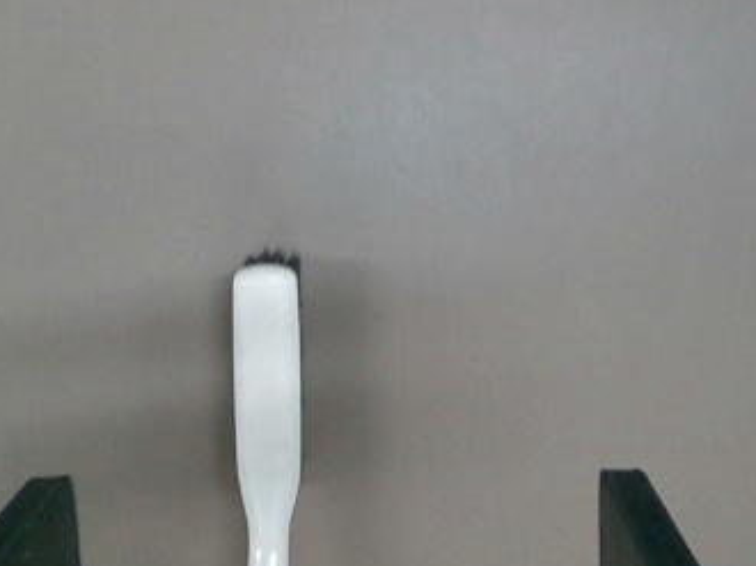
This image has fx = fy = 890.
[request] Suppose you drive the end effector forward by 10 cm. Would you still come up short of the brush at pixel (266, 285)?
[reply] yes
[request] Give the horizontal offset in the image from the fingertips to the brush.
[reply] left: 6.1 cm
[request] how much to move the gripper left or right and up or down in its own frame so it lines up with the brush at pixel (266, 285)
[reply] left: 6.1 cm, then down: 5.1 cm
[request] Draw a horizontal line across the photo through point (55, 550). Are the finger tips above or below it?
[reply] above
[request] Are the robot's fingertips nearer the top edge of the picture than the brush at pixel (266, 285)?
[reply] no
